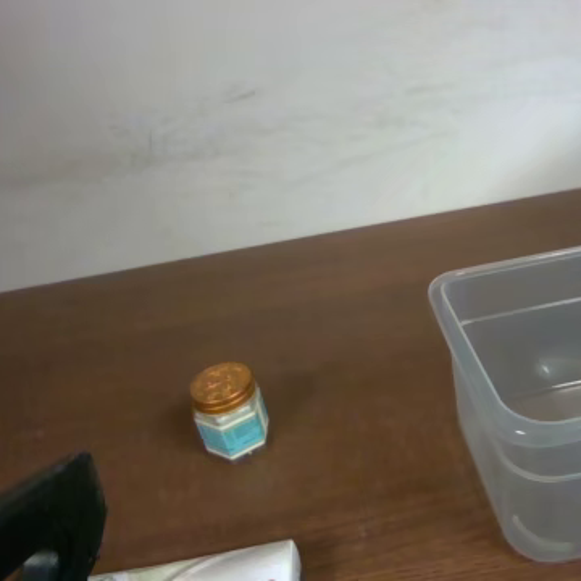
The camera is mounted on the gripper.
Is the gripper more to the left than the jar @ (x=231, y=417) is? No.
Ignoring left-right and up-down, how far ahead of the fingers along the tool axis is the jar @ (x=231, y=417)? 17.9 cm.
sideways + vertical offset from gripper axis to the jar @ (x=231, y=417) 7.7 cm to the left / 13.4 cm down.
